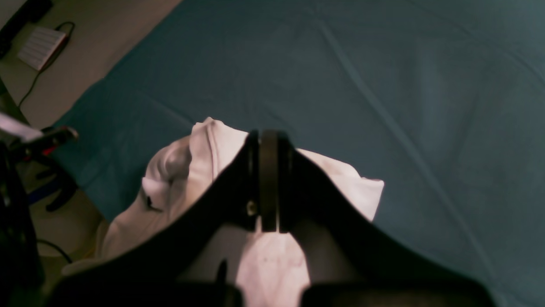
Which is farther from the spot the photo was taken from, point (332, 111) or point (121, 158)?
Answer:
Probably point (121, 158).
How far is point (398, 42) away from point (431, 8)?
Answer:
That's roughly 6.9 centimetres.
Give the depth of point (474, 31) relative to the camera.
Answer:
27.5 centimetres or so.
